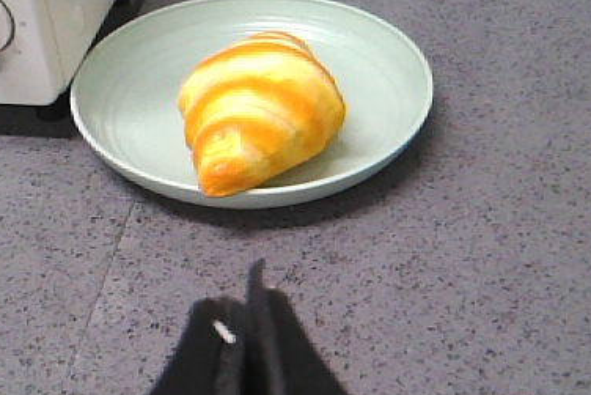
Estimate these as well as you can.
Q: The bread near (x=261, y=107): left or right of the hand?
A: Right.
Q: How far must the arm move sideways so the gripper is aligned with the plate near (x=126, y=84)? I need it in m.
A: Left: 0.065 meters.
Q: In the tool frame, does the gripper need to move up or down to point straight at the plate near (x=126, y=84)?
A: Down.
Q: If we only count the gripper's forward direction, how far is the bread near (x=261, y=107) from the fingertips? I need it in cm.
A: 23.6 centimeters.
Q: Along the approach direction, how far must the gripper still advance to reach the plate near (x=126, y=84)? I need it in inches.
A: 13.3 inches.
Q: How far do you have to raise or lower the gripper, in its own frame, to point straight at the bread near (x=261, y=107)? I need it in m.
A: Down: 0.037 meters.
